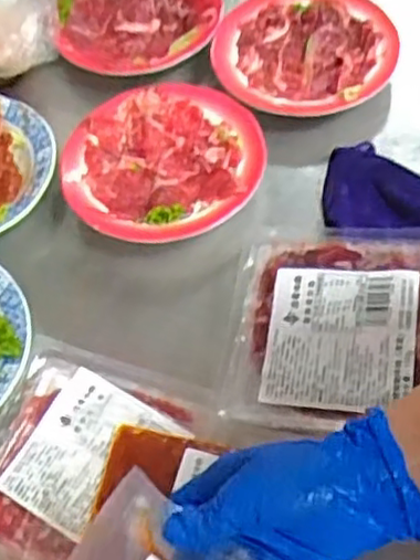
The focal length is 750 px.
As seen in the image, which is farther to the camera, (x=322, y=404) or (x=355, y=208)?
(x=355, y=208)

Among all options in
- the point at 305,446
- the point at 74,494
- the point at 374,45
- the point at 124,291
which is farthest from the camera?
the point at 374,45

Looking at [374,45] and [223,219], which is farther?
[374,45]

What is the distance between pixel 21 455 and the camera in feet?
1.678

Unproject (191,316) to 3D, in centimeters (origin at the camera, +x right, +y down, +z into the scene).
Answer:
(-1.4, 2.8, 57.4)

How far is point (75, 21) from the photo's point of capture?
0.714 meters

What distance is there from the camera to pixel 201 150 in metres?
0.637

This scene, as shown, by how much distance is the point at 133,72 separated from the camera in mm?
680

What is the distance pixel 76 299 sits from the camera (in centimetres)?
58.1

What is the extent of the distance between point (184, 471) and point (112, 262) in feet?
0.622

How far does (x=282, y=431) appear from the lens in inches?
19.43

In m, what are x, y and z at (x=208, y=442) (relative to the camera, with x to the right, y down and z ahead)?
(-0.001, 0.108, 0.505)

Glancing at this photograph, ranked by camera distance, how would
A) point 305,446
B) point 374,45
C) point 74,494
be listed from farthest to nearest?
point 374,45 > point 74,494 > point 305,446

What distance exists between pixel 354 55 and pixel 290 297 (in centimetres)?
26.9

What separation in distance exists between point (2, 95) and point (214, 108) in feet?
0.613

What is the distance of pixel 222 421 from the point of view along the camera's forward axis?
505mm

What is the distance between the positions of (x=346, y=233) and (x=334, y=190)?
0.083 meters

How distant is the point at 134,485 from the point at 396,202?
31.7 cm

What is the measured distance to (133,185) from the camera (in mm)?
620

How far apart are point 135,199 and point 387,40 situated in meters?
0.267

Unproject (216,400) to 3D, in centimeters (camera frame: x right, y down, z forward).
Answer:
(0.4, 8.2, 51.7)

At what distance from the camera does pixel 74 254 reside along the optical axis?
23.87 inches

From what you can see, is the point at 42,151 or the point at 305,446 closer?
the point at 305,446
